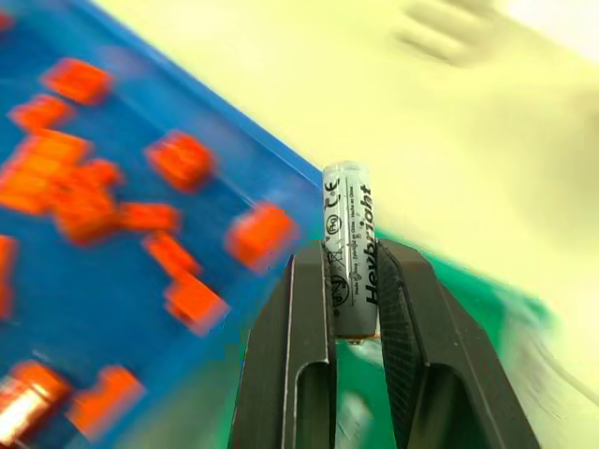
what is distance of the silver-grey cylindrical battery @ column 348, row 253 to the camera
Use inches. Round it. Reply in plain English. The camera is separated from the silver-grey cylindrical battery @ column 348, row 253 by 4 inches.
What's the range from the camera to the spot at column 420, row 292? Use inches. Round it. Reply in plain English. The spot at column 420, row 292 sits 3 inches from the camera.
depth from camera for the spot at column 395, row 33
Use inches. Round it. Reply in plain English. The spot at column 395, row 33 sits 16 inches from the camera.
